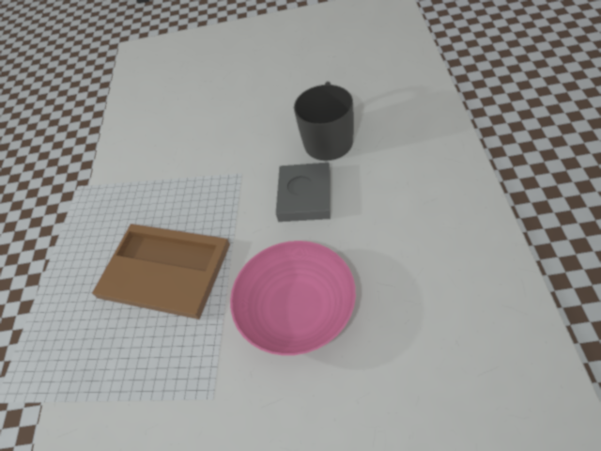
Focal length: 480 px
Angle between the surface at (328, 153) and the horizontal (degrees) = 85
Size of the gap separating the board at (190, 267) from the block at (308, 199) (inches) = 3.2
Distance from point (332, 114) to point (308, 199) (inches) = 7.5
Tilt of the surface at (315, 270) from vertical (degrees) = 56
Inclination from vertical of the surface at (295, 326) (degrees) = 90
